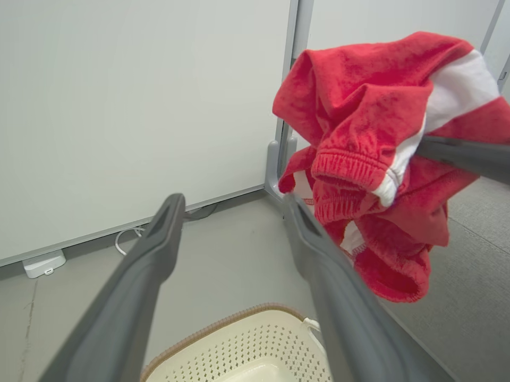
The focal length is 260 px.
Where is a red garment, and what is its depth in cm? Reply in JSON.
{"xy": [371, 94], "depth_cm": 13.2}
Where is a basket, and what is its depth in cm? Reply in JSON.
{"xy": [260, 346], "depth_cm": 48.5}
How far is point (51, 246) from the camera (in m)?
0.654
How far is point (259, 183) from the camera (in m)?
0.920
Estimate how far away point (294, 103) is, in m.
0.168
